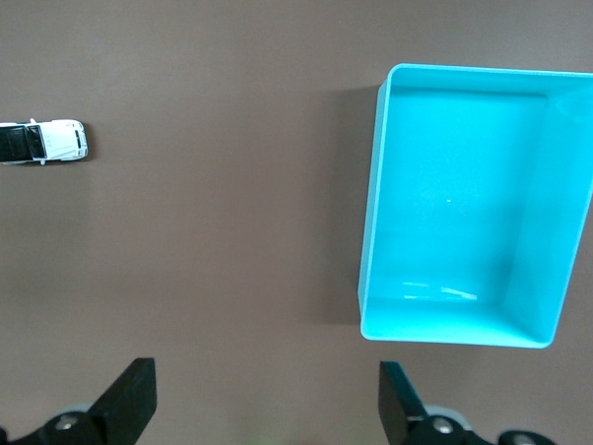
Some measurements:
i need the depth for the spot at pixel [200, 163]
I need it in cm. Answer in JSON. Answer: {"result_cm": 52.6}
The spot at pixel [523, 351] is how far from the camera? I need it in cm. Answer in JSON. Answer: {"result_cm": 59.1}
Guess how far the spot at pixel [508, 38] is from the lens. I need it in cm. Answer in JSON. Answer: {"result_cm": 48.1}
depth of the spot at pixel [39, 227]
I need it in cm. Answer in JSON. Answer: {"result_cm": 55.3}
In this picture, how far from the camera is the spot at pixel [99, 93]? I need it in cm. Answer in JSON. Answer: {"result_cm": 50.6}
